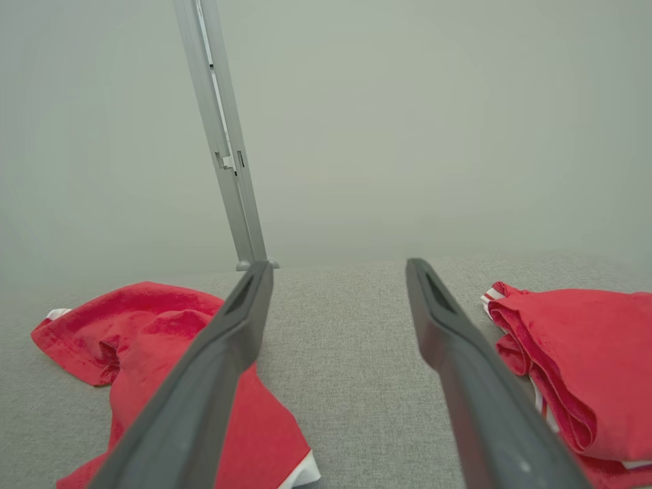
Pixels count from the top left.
Query: Compared with the spot at (589, 390), is the spot at (2, 208) farther from the camera? Write 1 for yes and 0 for no.
Result: 1
Query: Which is closer to where the photo was taken from, the spot at (335, 399) or the spot at (413, 450)? Tell me briefly.
Result: The closer one is the spot at (413, 450).
Query: The spot at (490, 166) vs the spot at (219, 284): is the first one nearer the camera? Write 1 for yes and 0 for no.
Result: 0
